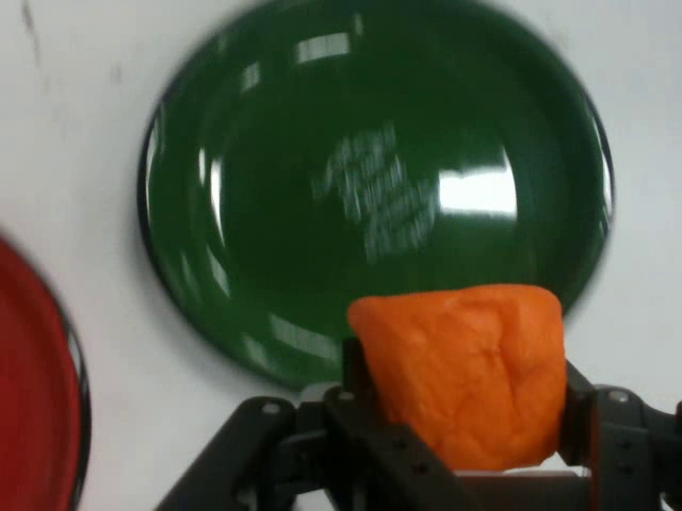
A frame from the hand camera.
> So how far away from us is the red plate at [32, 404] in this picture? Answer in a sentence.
The range from the camera to the red plate at [32, 404] is 307 mm.
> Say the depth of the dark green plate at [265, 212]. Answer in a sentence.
The dark green plate at [265, 212] sits 332 mm from the camera.
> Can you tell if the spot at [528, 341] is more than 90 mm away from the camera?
Yes
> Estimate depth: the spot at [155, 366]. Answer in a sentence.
The depth of the spot at [155, 366] is 320 mm.
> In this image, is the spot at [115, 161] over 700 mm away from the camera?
No
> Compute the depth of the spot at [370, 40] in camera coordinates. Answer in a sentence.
Seen from the camera, the spot at [370, 40] lies at a depth of 348 mm.
